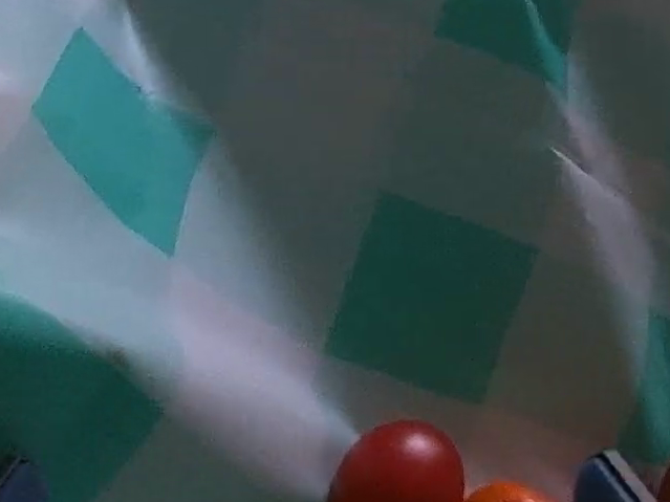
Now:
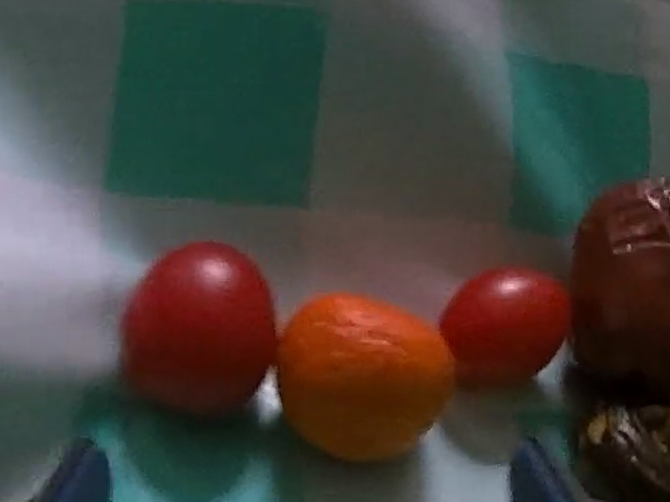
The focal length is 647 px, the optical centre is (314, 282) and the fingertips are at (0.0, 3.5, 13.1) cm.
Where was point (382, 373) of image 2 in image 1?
out of view
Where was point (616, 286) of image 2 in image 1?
out of view
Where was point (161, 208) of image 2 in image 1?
[369, 378]
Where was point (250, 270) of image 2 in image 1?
[450, 449]
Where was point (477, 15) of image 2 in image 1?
[635, 273]
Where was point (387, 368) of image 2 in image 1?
out of view
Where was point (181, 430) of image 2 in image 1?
out of view
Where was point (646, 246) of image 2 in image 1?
out of view
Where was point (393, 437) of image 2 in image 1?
out of view
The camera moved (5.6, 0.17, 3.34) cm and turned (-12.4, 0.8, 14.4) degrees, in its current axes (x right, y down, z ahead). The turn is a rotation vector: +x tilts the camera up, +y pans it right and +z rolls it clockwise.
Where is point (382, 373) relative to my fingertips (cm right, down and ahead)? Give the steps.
In image 1: out of view, so can't triangulate
Estimated depth: about 13.3 cm
Right of the camera = (x - centre x) * depth / focal length = (382 - 314) * 13.3 / 647 = 1.4 cm
Down from the camera = (y - centre y) * depth / focal length = (373 - 282) * 13.3 / 647 = 1.9 cm
From the fingertips = (right, down, depth) - fingertips = (1.4, 1.9, 13.3) - (0.0, 3.5, 13.1) = (1.4, -1.6, 0.2) cm
Would the fingertips close on that exact spot? maybe
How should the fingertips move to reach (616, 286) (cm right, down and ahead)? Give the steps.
In image 1: out of view, so can't triangulate
Estimated depth: about 15.1 cm
Right of the camera: about 7.6 cm
Down from the camera: about 0.1 cm
From the fingertips = (right, down, depth) - fingertips = (7.6, 0.1, 15.1) - (0.0, 3.5, 13.1) = (7.6, -3.4, 2.0) cm
Would the fingertips close on that exact spot? no
